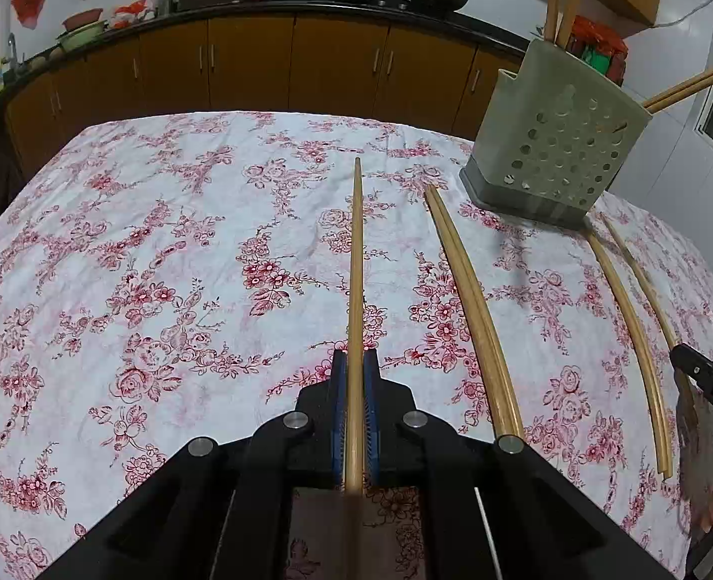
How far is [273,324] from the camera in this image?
0.140 meters

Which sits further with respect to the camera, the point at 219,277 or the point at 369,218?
the point at 369,218

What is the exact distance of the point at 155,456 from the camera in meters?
0.092

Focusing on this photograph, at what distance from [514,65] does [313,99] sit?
0.927 meters

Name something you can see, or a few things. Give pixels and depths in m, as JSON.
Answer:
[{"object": "long pale bamboo chopstick", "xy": [355, 277], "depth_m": 0.158}, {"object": "red-flowered white tablecloth", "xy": [129, 267], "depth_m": 0.143}, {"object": "grey-green perforated plastic utensil holder", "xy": [561, 151], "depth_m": 0.180}]

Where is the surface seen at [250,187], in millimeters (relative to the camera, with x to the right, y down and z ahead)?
(-75, -72, 201)

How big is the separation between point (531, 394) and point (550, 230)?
16.6cm

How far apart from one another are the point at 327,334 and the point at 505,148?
17.8cm

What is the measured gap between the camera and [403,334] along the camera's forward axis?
0.482ft

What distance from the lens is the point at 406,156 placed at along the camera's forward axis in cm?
26.0

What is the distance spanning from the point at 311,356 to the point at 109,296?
11.8cm

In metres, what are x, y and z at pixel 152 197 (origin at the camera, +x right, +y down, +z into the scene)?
(-0.148, -0.066, 0.182)

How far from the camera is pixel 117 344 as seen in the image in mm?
116

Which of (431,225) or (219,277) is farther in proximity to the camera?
(431,225)

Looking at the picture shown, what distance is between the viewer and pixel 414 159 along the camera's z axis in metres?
0.259

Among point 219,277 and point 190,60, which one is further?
point 190,60

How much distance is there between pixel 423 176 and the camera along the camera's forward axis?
0.798ft

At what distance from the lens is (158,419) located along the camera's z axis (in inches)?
3.99
